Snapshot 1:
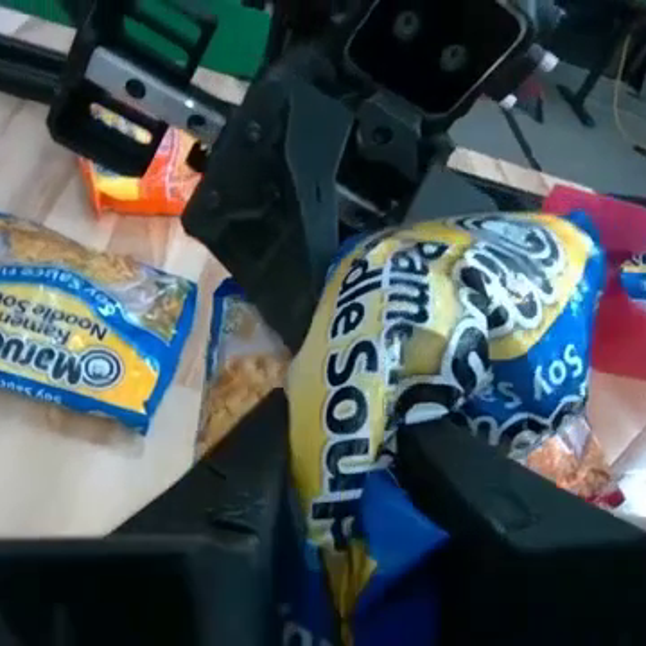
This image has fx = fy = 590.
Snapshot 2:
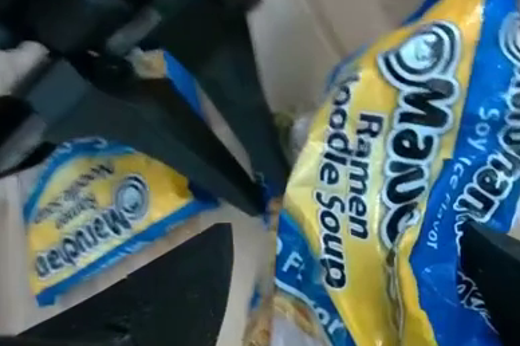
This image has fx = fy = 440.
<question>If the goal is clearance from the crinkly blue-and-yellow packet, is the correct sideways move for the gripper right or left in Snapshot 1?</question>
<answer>right</answer>
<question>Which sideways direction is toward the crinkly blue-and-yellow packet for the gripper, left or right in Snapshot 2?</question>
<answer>right</answer>
